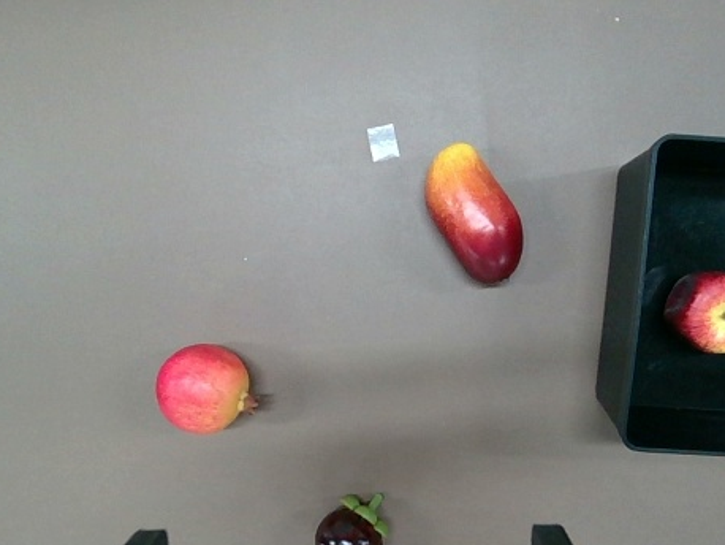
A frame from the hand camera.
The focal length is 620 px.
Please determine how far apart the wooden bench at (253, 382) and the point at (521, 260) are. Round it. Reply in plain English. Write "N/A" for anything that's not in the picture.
N/A
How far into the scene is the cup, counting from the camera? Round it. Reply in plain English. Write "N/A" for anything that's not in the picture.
N/A
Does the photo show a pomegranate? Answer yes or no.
Yes
